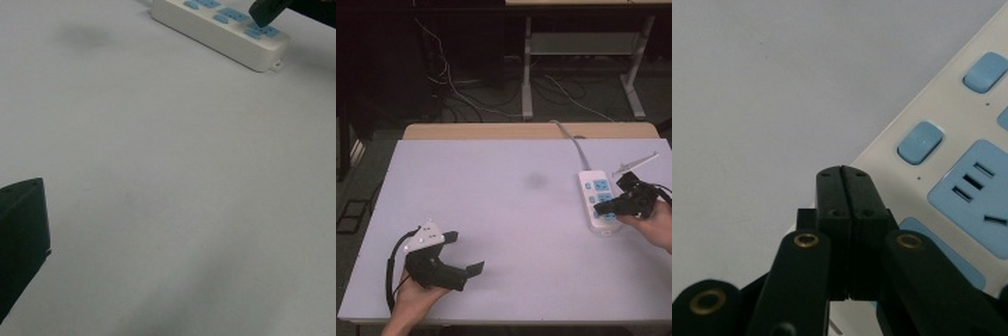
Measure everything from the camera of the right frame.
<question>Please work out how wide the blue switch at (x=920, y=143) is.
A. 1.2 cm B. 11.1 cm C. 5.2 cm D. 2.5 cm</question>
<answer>A</answer>
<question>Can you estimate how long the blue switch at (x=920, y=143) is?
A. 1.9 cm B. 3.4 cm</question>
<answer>A</answer>
